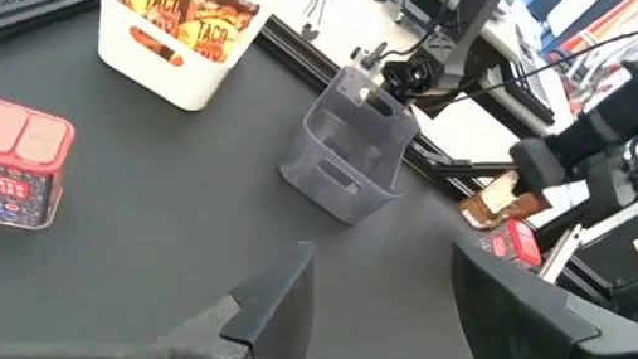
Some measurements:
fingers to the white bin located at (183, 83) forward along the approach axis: 0.346 meters
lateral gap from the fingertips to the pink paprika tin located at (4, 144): Left 0.221 meters
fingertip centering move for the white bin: Left 0.179 meters and up 0.019 meters
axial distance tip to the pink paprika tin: 0.149 meters
